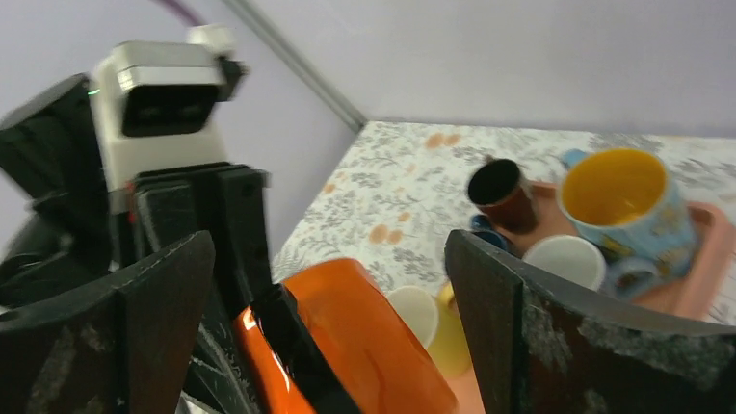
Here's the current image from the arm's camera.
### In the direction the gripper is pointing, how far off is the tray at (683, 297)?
approximately 7.2 cm

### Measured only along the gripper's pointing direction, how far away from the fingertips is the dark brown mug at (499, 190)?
approximately 23.8 cm

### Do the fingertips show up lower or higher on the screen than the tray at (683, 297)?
higher

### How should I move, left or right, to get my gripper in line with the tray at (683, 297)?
right

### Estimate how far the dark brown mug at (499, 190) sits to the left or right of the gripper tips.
20.3 cm to the right

